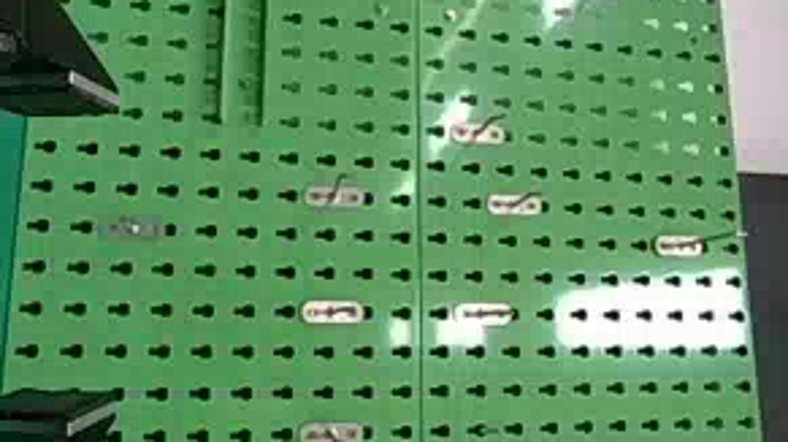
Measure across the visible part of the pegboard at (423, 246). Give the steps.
Physical size: about 109.5 cm
Edge pixels: (17, 246), (740, 246)
Apparent size = 740 - 17 = 723 px
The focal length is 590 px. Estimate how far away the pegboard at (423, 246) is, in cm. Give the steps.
Depth = focal length * physical size / apparent size = 590 * 109.5 / 723 = 89.4 cm
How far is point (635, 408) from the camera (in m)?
0.88
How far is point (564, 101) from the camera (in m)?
0.94
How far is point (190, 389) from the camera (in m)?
0.78
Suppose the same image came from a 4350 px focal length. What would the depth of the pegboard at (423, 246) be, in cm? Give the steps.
Depth = focal length * physical size / apparent size = 4350 * 109.5 / 723 = 658.8 cm
